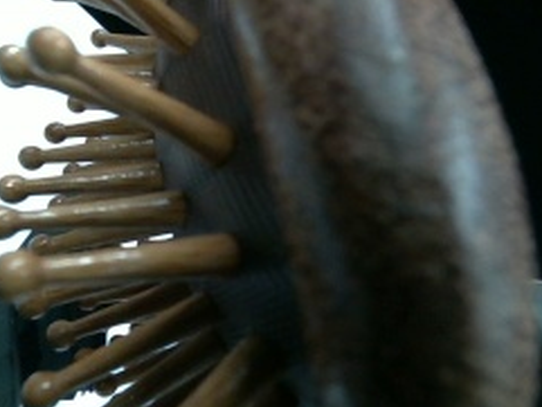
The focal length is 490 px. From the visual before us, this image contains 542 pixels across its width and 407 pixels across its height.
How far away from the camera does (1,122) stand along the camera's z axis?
1.154ft

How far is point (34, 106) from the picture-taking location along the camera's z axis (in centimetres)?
38.5

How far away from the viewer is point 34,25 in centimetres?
44.8

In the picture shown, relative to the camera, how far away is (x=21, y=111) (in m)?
0.372

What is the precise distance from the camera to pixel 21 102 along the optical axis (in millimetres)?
377
